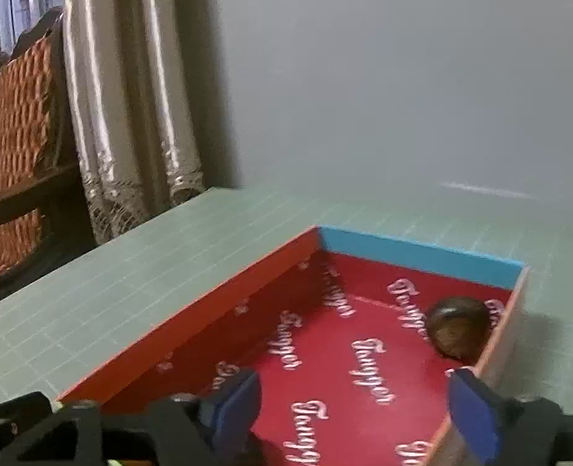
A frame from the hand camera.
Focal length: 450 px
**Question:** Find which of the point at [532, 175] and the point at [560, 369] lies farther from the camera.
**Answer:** the point at [532, 175]

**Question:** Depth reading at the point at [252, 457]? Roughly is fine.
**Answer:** 8 in

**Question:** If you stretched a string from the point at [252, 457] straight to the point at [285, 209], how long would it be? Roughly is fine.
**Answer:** 16 in

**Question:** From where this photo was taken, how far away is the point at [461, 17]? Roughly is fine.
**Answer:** 17 in

